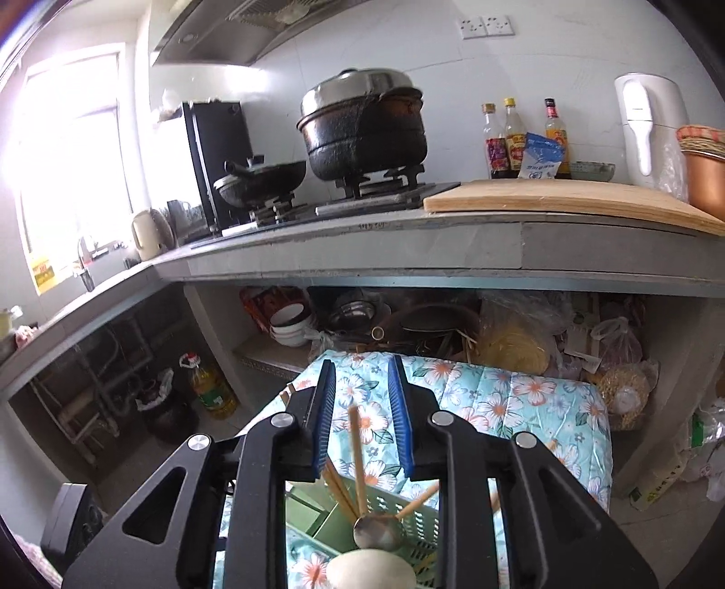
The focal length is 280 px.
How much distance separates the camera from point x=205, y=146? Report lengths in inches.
35.1in

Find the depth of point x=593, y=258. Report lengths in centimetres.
23.6cm

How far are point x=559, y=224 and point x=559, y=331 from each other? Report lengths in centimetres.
28.6cm

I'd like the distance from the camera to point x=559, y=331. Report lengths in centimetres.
43.3cm

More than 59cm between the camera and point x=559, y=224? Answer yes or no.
no

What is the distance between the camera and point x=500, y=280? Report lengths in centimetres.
32.9cm

